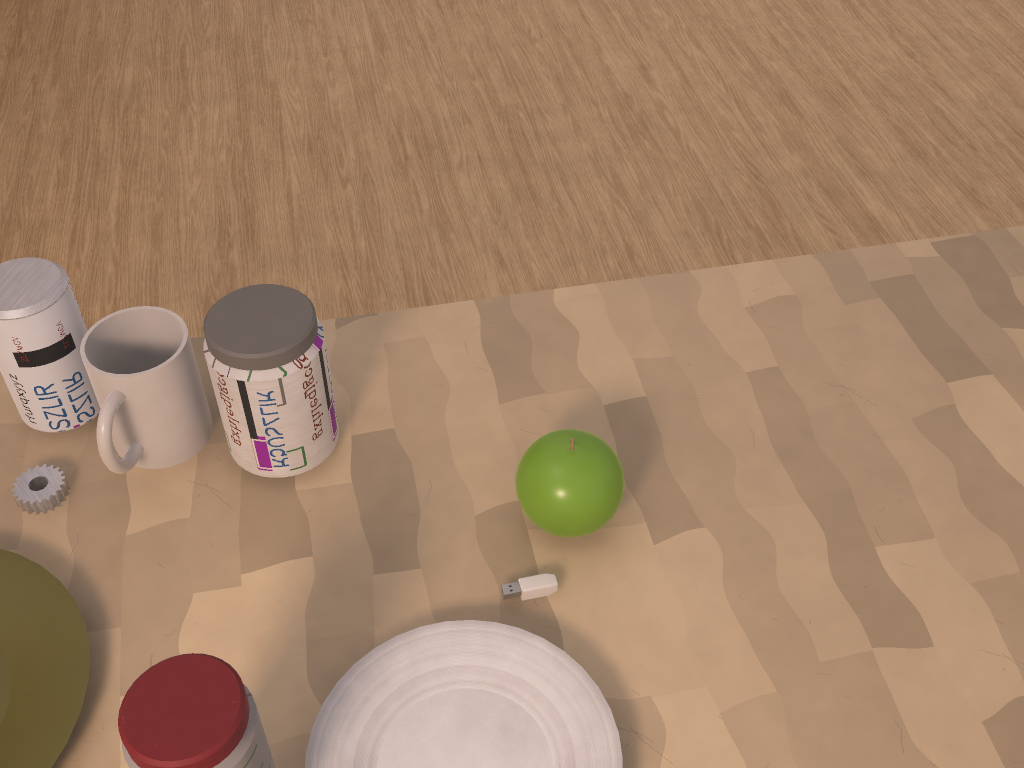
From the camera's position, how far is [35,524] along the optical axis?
774 mm

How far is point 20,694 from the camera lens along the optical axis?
674mm

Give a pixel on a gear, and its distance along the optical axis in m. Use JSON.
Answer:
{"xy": [44, 496], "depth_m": 0.776}

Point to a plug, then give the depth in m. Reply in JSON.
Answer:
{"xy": [530, 587], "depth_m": 0.725}

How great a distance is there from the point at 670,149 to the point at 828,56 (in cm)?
63.8

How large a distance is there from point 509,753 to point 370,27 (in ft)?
8.75

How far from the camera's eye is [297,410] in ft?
2.49

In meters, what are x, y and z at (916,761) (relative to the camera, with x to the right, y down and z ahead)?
(0.239, 0.223, 0.653)

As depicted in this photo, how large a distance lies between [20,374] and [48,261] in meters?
0.08

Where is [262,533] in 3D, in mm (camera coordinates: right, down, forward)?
(-174, 104, 770)

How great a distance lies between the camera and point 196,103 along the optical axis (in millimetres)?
2728

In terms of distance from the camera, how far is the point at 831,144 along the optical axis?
2612 mm

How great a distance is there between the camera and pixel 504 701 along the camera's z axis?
675 millimetres

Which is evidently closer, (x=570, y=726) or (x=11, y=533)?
(x=570, y=726)

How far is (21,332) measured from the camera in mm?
759

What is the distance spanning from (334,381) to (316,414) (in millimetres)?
103

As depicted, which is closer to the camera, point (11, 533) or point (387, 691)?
point (387, 691)

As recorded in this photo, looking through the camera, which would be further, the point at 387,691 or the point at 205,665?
the point at 387,691

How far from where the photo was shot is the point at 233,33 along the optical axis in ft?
9.78
